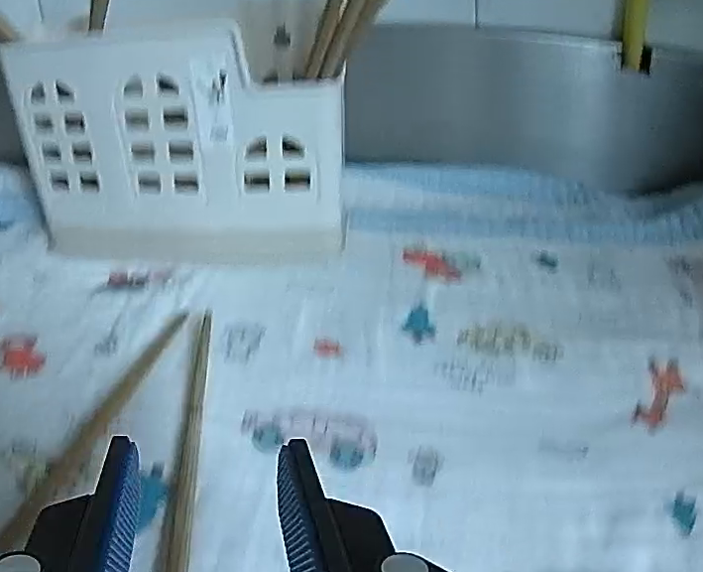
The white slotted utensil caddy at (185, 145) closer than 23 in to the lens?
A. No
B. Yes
B.
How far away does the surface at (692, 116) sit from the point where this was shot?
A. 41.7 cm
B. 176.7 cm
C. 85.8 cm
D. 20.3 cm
A.
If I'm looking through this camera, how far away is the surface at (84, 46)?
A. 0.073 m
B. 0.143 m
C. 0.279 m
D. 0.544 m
C.
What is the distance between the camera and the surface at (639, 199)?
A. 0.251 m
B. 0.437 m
B.
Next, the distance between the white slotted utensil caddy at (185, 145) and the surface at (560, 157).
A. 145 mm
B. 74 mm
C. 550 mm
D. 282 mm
D.
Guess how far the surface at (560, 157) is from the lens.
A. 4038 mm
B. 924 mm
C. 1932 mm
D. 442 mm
D.
